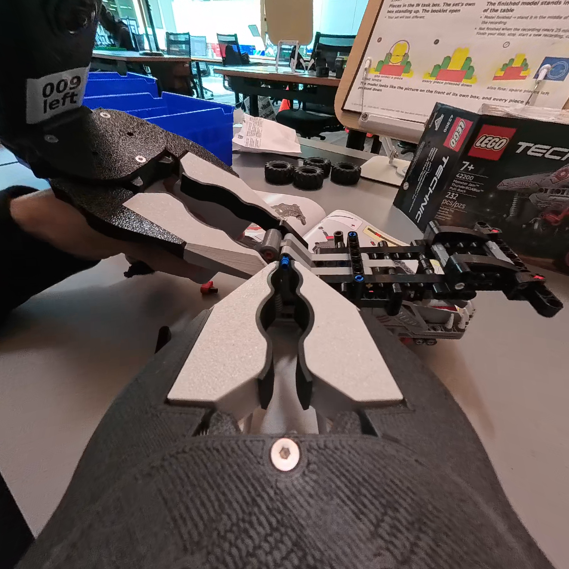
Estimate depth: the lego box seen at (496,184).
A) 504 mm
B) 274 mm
B
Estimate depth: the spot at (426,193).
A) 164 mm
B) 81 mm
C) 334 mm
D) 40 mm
C
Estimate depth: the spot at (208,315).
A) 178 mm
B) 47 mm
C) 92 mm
C
